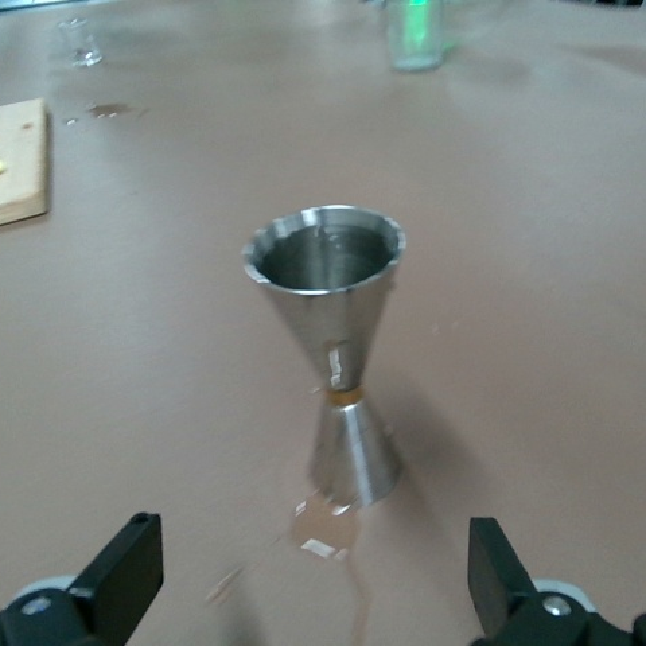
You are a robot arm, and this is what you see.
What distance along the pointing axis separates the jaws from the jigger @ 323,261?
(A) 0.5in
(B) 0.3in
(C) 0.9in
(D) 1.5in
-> C
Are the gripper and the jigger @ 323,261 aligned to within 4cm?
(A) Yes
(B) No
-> B
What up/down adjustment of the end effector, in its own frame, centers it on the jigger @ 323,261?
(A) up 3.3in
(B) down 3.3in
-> A
